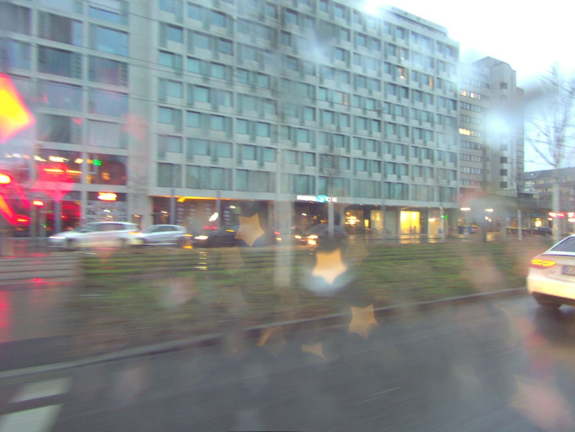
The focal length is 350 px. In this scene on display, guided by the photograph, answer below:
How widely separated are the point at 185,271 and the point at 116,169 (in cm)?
3139

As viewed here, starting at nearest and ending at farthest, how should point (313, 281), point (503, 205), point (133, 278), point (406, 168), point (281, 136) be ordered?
point (281, 136) → point (133, 278) → point (313, 281) → point (406, 168) → point (503, 205)

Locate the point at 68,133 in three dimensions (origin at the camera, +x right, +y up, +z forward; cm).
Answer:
(-2131, 767, 3330)

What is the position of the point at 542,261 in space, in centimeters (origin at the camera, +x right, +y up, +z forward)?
(371, -64, 537)

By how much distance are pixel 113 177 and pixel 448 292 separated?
117 ft

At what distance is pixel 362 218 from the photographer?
50.6 metres

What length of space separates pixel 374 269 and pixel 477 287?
2.96m

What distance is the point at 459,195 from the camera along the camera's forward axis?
60.7 meters

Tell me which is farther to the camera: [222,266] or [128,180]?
[128,180]

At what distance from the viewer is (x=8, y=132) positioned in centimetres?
1285

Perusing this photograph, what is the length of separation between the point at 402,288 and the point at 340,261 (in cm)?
412

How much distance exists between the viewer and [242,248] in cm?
1554

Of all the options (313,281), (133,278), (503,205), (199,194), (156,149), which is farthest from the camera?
(503,205)

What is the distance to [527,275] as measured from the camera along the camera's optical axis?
5.53 m

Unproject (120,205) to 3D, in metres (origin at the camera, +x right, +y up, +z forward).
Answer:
(-17.31, 1.09, 35.66)

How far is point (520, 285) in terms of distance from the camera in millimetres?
5548

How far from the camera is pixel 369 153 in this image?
167 feet

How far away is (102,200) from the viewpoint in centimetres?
3486

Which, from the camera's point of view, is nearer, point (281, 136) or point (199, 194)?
point (281, 136)

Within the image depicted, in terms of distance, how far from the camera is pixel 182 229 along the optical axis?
2511 cm

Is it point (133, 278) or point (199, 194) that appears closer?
point (133, 278)

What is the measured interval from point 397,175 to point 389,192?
2935mm

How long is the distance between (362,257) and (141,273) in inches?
284
